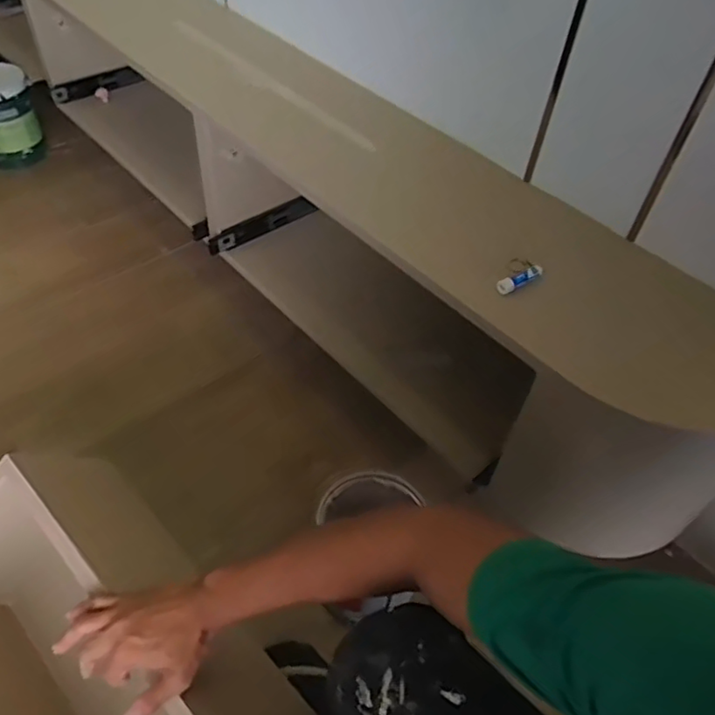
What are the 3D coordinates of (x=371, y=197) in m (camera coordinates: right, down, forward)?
(0.023, -0.255, 0.985)

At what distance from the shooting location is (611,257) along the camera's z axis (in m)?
0.858

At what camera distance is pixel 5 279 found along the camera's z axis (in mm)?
1484

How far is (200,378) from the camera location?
4.243 ft

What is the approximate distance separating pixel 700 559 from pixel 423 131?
0.886m

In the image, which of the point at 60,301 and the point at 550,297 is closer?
the point at 550,297

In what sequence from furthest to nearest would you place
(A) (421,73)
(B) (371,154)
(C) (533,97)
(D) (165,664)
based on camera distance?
(A) (421,73) → (B) (371,154) → (C) (533,97) → (D) (165,664)

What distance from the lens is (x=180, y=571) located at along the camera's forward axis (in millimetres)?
824

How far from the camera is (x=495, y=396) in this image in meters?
1.048

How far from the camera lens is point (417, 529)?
484 mm

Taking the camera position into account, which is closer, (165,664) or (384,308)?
(165,664)

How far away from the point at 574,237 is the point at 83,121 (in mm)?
1186

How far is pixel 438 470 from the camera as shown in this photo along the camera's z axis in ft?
3.693

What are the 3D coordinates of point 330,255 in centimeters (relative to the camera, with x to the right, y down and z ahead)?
(-4.8, -18.1, 109.8)

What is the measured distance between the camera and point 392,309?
1.061 meters

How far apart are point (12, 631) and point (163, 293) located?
2.656 ft

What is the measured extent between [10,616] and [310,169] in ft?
2.614

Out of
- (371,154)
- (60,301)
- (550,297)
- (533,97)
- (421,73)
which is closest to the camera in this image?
(550,297)

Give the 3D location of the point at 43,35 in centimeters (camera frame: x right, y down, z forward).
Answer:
(-70.8, -72.5, 138.7)

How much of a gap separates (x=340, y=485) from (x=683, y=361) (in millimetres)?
534

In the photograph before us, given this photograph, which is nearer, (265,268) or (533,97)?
(533,97)

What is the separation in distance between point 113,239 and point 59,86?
372 mm

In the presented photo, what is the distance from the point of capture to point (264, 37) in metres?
1.124
